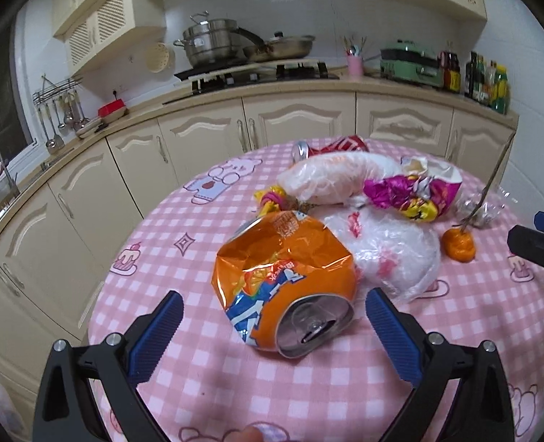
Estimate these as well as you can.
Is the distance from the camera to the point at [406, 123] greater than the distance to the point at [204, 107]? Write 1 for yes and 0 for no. 0
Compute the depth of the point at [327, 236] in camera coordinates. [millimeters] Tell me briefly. 153 millimeters, roughly.
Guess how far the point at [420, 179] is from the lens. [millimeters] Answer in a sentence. It's 137 millimeters away.
